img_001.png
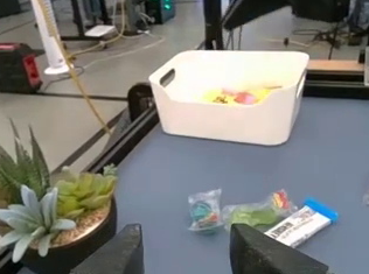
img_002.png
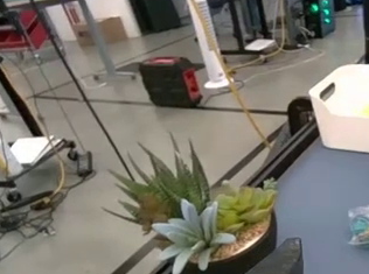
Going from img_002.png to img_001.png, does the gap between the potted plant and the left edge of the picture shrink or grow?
shrink
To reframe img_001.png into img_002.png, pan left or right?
left
